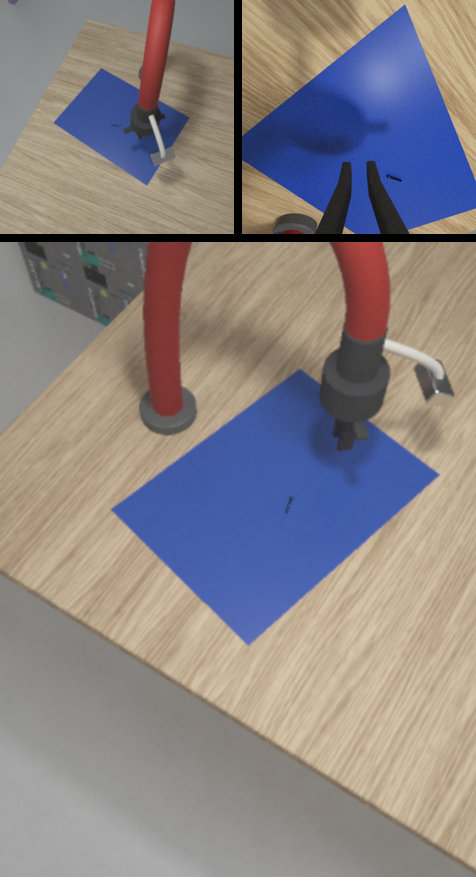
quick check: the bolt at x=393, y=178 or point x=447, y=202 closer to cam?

bolt at x=393, y=178

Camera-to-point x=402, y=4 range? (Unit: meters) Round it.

0.11

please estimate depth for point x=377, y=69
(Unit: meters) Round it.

0.14

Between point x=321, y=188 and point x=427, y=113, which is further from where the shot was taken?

point x=321, y=188

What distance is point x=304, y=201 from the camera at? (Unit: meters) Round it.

0.25

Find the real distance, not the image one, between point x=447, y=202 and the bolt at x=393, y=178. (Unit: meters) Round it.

0.15

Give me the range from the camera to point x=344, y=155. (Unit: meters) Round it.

0.19

